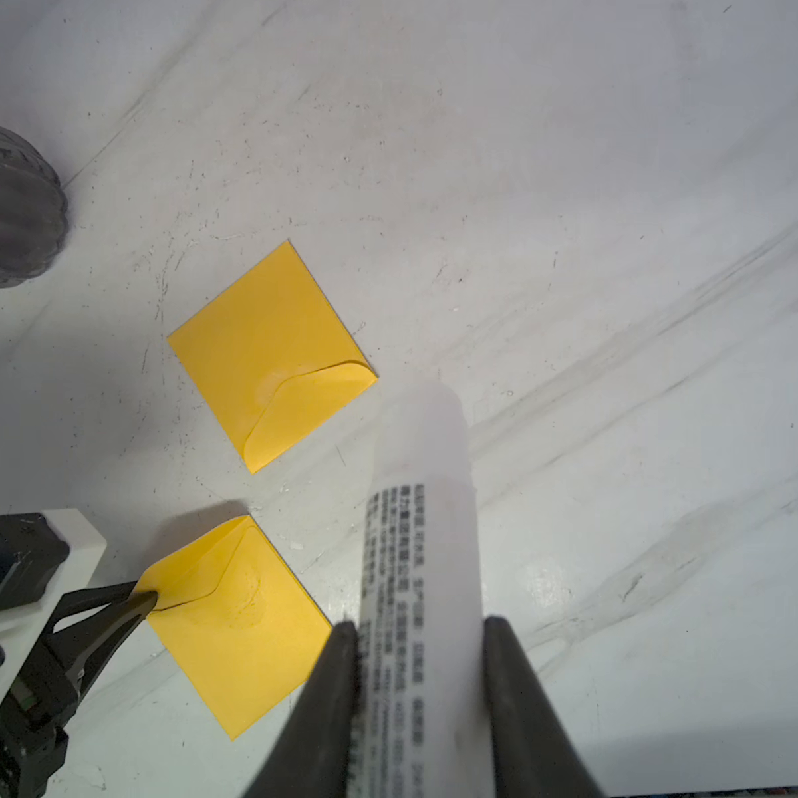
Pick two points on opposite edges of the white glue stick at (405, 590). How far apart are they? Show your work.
Real size ≈ 2.3 cm
Opposite edges: (362, 590), (480, 590)
Size in the image = 480 − 362 = 118 px
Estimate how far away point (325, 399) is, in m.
0.311
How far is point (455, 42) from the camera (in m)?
0.294
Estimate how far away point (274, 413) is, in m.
0.314
